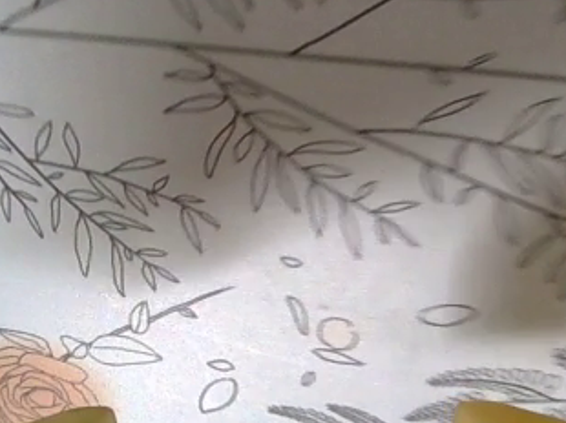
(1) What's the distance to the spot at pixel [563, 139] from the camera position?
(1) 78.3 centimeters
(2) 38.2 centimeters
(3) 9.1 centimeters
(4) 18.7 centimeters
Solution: (3) 9.1 centimeters
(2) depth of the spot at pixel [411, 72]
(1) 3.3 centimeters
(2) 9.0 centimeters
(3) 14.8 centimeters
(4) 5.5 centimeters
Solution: (2) 9.0 centimeters
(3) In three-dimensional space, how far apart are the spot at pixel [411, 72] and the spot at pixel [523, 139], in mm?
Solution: 17 millimeters.
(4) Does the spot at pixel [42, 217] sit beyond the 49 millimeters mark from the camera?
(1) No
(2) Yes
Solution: (2) Yes
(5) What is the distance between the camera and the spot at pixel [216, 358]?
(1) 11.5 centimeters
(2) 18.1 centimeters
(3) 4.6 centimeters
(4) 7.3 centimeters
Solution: (1) 11.5 centimeters
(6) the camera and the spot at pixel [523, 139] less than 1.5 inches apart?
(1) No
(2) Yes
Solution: (1) No
